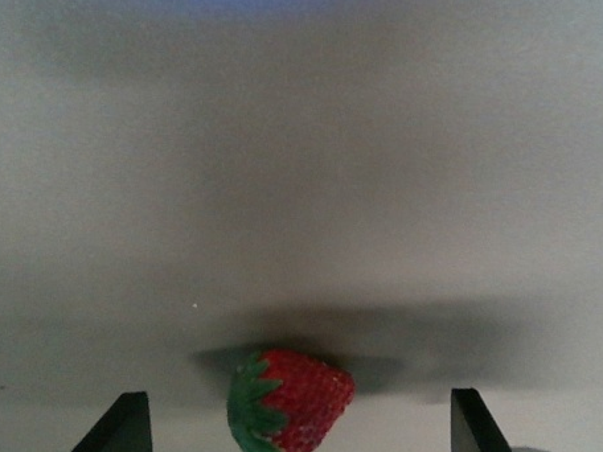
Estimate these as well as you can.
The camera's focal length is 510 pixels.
Prompt: Fingertips: closer than 2 in to the red strawberry @ x=288, y=395? (Y/N)
Response: Y

